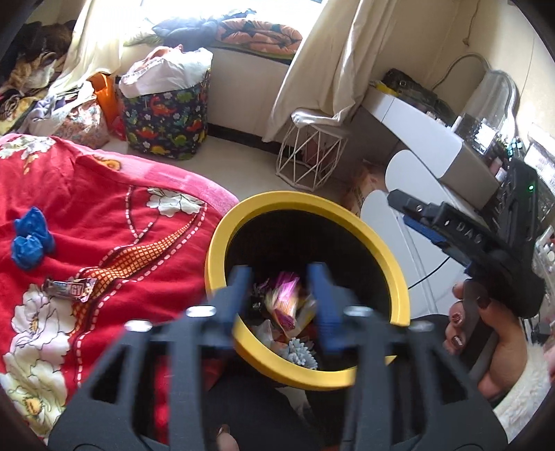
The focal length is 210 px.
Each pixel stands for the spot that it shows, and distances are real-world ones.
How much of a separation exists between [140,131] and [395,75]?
4.919ft

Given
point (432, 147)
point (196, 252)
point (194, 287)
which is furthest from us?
point (432, 147)

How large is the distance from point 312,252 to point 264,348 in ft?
0.756

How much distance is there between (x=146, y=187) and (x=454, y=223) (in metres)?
0.325

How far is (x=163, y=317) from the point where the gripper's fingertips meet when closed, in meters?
0.120

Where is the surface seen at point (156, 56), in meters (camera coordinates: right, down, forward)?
(-0.598, -0.815, 0.691)

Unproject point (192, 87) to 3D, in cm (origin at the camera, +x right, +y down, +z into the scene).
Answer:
(-41.4, -64.9, 83.1)

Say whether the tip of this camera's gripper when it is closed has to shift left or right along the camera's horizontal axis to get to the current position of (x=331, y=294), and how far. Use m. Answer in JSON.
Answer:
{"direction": "right", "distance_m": 0.024}

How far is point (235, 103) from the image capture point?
48.03 inches

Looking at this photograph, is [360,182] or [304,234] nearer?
[304,234]

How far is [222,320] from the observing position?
0.247 ft

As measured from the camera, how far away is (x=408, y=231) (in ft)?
1.798

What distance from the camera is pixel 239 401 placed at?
14.4 centimetres

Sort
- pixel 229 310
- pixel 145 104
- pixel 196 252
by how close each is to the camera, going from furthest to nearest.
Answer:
pixel 145 104 → pixel 196 252 → pixel 229 310

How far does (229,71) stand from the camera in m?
1.062

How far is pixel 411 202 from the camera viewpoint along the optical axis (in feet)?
0.513

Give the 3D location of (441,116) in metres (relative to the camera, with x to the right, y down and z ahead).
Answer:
(0.959, -0.608, 0.858)

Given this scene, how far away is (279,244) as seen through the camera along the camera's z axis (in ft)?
1.127

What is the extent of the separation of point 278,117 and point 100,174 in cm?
107.0

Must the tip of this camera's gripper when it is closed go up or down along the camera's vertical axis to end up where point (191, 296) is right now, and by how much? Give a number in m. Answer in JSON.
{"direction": "down", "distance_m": 0.041}

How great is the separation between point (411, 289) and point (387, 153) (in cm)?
114.6

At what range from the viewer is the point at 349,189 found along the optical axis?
1.217 meters

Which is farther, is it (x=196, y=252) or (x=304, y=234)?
(x=304, y=234)

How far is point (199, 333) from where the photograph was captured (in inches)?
2.66

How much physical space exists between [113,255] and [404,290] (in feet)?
1.183

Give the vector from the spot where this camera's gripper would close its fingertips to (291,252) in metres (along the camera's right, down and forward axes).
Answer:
(0.024, 0.019, 0.233)

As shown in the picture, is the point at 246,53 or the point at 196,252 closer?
the point at 196,252
